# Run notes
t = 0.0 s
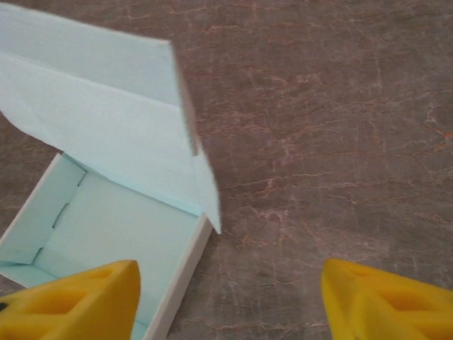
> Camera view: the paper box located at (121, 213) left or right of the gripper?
left
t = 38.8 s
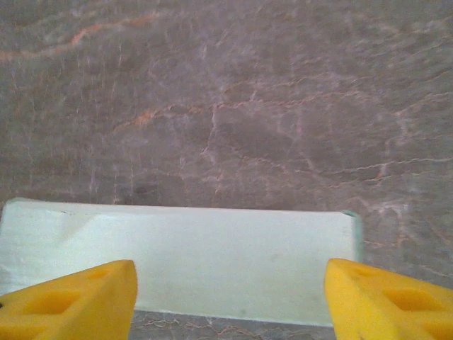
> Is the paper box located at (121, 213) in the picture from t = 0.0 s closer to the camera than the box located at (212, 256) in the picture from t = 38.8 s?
No.
